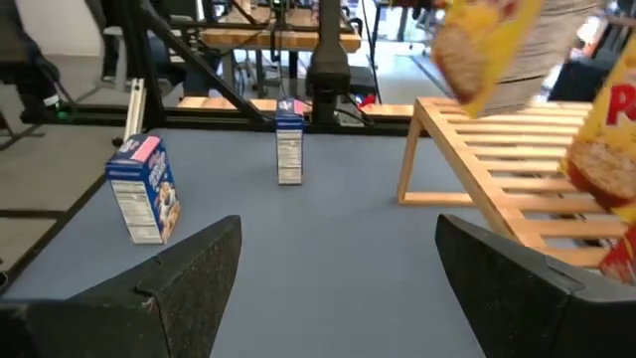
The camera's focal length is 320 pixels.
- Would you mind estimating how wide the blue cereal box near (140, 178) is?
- ~0.073 metres
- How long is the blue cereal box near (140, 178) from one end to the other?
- ~0.135 metres
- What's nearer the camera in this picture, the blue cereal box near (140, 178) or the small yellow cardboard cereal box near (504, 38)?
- The small yellow cardboard cereal box
